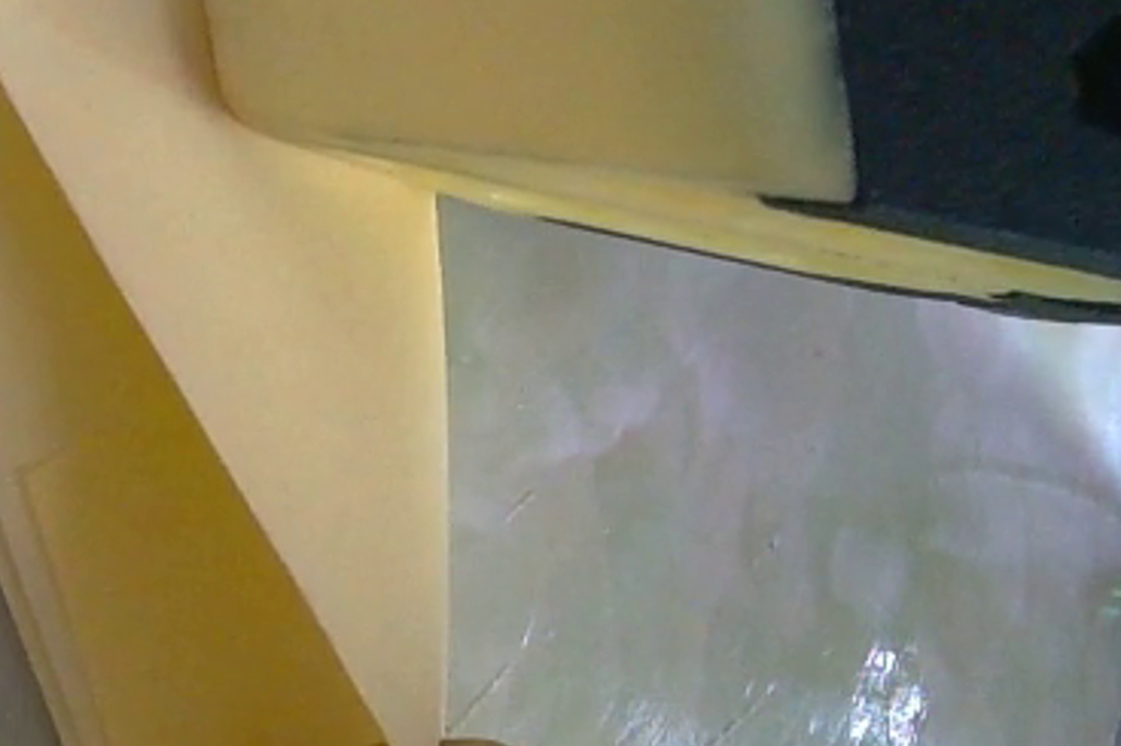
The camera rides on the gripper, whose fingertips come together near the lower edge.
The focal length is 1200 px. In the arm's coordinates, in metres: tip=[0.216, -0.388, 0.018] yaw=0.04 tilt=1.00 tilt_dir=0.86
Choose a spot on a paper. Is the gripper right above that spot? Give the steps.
Paper: at (211, 266)
Going straight down, the gripper lands at: (434, 729)
Gap right in the picture ≈ -0.024 m
Gap up in the picture ≈ 0.034 m
Picture right, in the arm's axes = (cos(yaw), sin(yaw)) = (cos(0.04), sin(0.04)) = (0.999, 0.040)
Picture up, in the arm's axes = (-sin(yaw), cos(yaw)) = (-0.040, 0.999)
Move = gap right * picture right + gap up * picture up = -0.024 * (0.999, 0.040) + 0.034 * (-0.040, 0.999) = (-0.025, 0.033) m
Target = tip + move = (0.216, -0.388) + (-0.025, 0.033) = (0.191, -0.355) m
Distance to move = sqrt((-0.025)^2 + 0.033^2) = 0.041 m
Lined up (within 0.02 m)? 0.041 >= 0.02, so no
